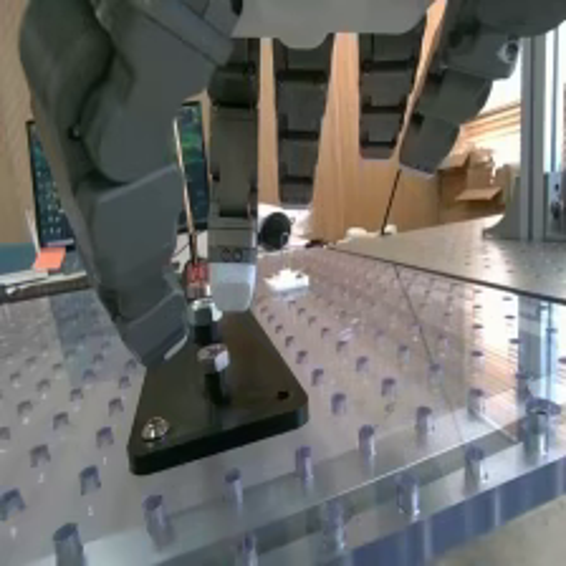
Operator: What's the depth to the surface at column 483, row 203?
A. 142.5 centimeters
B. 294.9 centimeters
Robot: B.
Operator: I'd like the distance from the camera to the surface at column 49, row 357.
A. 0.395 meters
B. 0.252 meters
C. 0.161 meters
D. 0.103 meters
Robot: B.
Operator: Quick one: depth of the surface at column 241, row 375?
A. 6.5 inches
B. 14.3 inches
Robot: A.
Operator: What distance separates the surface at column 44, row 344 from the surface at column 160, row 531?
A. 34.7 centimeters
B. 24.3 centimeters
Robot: B.
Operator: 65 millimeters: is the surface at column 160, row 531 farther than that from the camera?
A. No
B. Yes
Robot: B.
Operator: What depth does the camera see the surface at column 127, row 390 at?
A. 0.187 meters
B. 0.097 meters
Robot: A.
